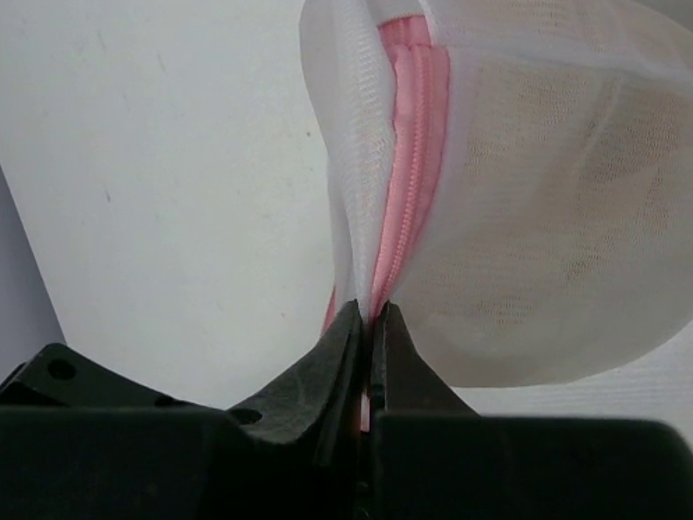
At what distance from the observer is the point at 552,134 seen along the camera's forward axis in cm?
14.4

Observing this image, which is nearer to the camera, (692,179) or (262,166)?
(692,179)

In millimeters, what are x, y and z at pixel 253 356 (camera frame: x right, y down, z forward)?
(-77, 80, 465)

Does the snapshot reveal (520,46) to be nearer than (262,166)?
Yes

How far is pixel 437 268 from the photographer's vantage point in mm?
143

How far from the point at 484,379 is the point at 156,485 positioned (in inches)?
5.82

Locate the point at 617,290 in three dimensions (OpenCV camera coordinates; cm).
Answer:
(8.6, 1.0, 16.7)

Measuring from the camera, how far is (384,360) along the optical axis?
0.101 m

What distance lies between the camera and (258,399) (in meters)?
0.086

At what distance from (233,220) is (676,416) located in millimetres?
324

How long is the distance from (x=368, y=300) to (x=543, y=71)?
7.4 centimetres

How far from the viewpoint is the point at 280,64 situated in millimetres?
358

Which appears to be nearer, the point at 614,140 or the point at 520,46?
the point at 520,46

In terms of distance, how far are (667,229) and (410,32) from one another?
0.107 m

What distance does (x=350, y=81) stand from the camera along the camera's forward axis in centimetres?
12.4

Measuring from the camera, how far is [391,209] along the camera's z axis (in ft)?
0.397

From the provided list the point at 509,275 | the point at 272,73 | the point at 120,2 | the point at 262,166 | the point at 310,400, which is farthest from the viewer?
the point at 120,2

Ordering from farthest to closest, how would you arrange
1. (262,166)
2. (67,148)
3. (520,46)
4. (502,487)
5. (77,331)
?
(77,331), (67,148), (262,166), (520,46), (502,487)

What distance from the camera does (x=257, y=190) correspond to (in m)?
0.406

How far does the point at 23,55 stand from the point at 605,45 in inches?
24.00

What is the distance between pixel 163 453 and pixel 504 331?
13.9 centimetres

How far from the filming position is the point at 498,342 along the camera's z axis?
0.161m

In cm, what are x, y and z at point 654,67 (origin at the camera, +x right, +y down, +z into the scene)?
(9.2, -5.8, 15.5)
